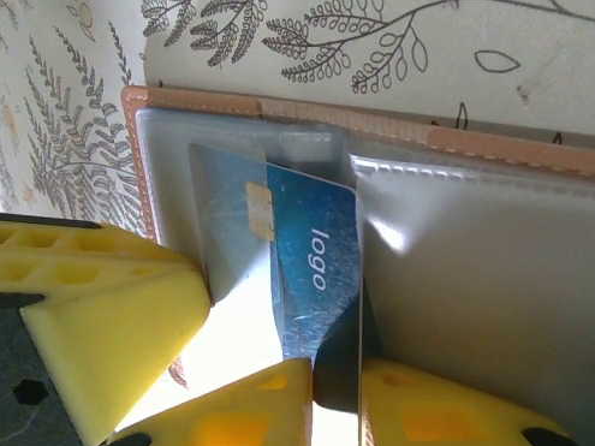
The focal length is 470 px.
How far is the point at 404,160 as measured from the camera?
0.253ft

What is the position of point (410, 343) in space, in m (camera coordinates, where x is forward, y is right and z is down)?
(0.088, 0.021, 0.023)

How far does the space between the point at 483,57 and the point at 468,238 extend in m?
0.03

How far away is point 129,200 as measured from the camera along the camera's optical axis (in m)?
0.17

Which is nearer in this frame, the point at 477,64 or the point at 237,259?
the point at 477,64

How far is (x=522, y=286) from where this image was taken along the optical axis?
7.0cm

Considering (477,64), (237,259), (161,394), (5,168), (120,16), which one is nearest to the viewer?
(477,64)

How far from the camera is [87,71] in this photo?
162 millimetres

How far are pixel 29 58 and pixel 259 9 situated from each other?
0.15 m

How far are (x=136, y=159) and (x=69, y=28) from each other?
0.173 ft

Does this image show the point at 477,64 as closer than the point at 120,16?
Yes

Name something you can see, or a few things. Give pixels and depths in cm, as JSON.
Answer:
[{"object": "blue credit card", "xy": [315, 255], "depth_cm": 9.2}]

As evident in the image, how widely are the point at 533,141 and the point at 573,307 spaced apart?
0.03m

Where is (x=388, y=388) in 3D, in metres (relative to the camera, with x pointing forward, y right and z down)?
(0.076, 0.015, 0.027)

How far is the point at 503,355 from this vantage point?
7.6 centimetres

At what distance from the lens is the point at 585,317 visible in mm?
65

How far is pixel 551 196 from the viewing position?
63 millimetres

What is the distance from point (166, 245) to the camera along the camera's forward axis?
0.456 feet
